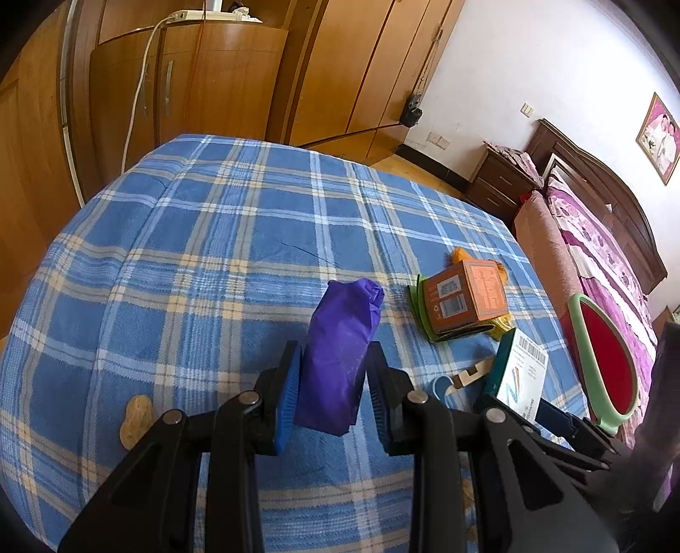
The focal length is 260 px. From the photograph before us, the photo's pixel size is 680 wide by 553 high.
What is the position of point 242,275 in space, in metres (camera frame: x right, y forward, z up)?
(-0.066, 0.175, 0.004)

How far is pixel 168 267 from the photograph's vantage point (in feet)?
0.519

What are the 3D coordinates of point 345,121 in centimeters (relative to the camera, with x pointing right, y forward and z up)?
(3.8, 95.4, 67.1)

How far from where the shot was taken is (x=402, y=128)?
1686mm

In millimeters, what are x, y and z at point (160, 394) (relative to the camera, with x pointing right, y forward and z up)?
(-95, 108, -61)

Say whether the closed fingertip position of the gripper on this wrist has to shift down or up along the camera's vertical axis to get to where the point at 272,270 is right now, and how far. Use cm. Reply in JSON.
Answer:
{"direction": "up", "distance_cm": 4.3}

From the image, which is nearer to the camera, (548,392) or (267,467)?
(267,467)

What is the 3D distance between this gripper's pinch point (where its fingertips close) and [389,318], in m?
0.070

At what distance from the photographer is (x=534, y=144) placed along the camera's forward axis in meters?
1.361

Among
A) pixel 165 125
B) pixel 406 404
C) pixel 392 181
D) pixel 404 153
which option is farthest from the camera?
pixel 404 153

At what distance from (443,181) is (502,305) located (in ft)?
7.034

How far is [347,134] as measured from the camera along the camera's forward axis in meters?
1.049

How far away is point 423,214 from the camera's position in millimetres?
311

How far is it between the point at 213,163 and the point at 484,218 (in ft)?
1.352

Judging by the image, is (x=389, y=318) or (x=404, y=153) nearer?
(x=389, y=318)

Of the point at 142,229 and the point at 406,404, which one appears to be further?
the point at 142,229

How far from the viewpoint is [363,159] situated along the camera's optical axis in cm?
142.4

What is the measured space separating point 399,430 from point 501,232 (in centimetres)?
42.1

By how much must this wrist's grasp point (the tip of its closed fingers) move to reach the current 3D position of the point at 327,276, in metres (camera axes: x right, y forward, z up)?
(-0.007, 0.067, 0.038)

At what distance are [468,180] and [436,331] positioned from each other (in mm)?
2146

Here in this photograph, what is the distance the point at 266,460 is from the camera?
0.106m

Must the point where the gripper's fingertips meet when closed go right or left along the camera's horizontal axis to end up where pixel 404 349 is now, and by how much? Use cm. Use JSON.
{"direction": "right", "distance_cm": 4.8}

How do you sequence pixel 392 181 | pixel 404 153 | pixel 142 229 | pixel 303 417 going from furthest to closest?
pixel 404 153 > pixel 392 181 > pixel 142 229 > pixel 303 417

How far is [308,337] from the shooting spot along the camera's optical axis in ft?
0.386

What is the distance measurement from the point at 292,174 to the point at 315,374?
0.796 feet

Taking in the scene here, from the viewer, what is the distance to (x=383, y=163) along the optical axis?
181.0 cm

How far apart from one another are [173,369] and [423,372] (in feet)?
0.521
